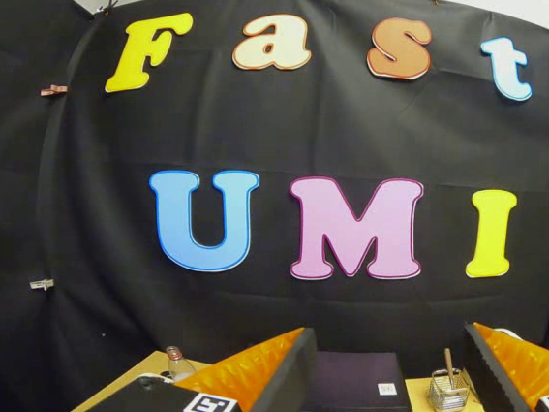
Operator: How far off is the spot at x=420, y=232 from whoever took this picture? In centimetres, please. No need to be exact.
Robot: I'd estimate 81 centimeters.
Operator: Estimate how far the spot at x=445, y=215 lies from the spot at x=496, y=196 in the physical scene. In centimetres, please. No need to be exact.
Robot: It's about 19 centimeters.
Operator: Please verify whether the lens is less than 36 centimeters from the spot at x=445, y=215. Return a boolean.
Robot: False
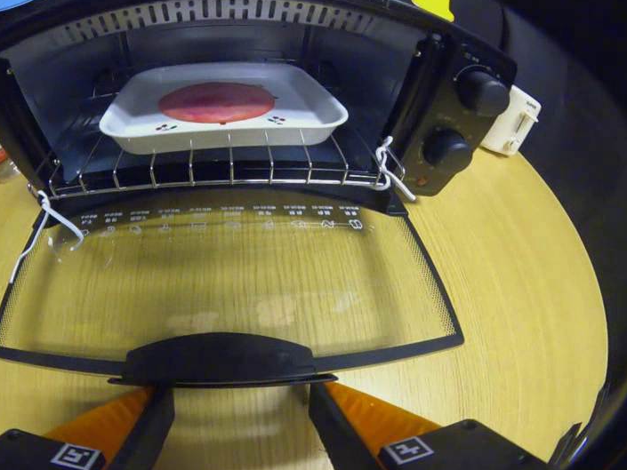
Operator: How far off is the spot at x=271, y=225 from whoever took this picture? In centimetres, please. No need to be exact.
Robot: I'd estimate 20 centimeters.
Operator: Estimate how far the spot at x=265, y=331 lies from the toaster oven at pixel x=233, y=89 in the physical scene. In centimetres, please. No need to be exact.
Robot: It's about 20 centimeters.
Operator: Please verify whether the lens is less than 40 centimeters from the spot at x=443, y=135. Return a boolean.
Robot: True
